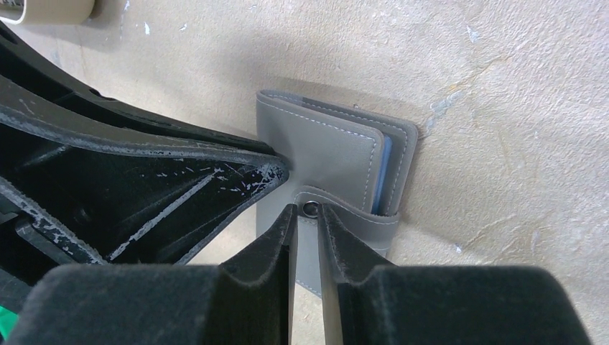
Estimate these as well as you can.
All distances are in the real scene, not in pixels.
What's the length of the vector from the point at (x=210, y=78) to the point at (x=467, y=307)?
Close to 7.3 inches.
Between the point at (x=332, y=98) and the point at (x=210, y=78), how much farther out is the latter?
About 1.5 inches.
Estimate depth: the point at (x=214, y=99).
The point at (x=214, y=99) sits about 7.5 inches away.
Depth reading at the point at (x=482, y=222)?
It's about 5.2 inches away.
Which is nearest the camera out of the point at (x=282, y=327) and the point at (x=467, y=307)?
The nearer one is the point at (x=467, y=307).
